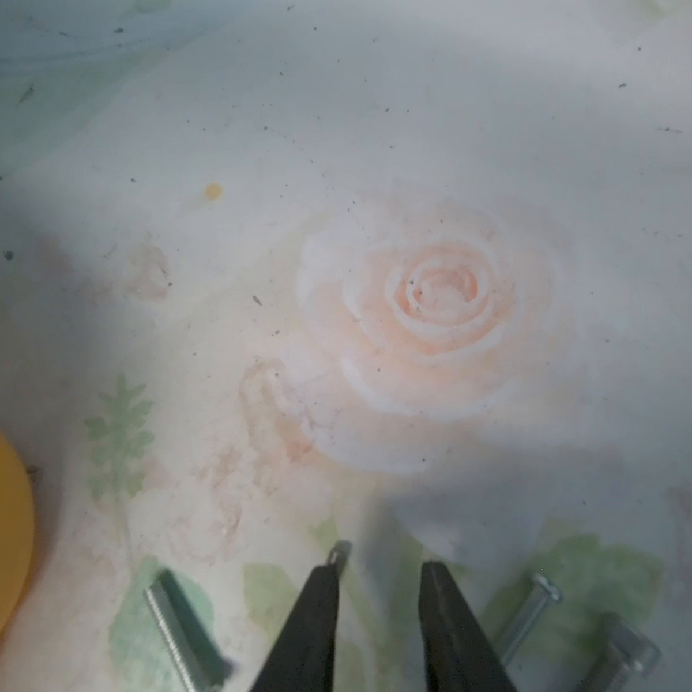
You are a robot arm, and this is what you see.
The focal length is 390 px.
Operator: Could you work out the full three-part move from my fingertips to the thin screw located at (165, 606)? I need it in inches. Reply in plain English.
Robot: The fingertips need to go 2.4 inches left, 0.9 inches down and 0.3 inches forward.
